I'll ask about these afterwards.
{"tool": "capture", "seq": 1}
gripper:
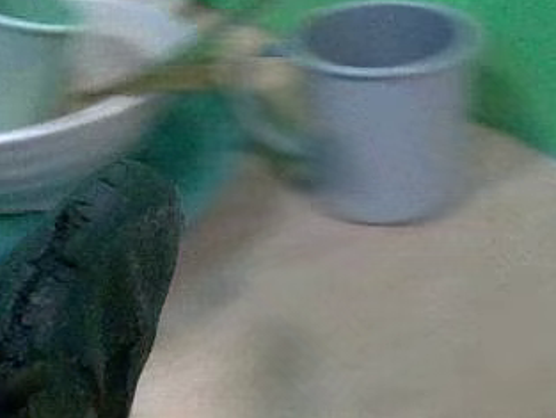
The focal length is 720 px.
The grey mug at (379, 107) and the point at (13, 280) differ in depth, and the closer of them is the point at (13, 280).
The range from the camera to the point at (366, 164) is 284 mm.
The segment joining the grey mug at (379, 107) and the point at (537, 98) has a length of 103 mm.
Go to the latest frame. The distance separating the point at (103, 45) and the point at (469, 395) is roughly 222 mm.
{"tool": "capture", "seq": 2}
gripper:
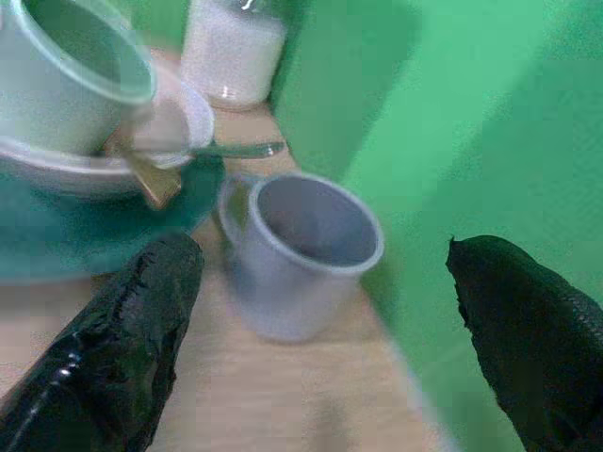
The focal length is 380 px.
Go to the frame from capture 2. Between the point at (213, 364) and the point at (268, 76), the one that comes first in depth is the point at (213, 364).
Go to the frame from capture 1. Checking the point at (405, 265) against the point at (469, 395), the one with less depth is the point at (469, 395).
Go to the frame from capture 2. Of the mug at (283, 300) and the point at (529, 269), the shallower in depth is the point at (529, 269).
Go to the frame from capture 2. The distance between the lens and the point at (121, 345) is 61 mm.
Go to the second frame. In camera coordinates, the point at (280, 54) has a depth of 393 mm.
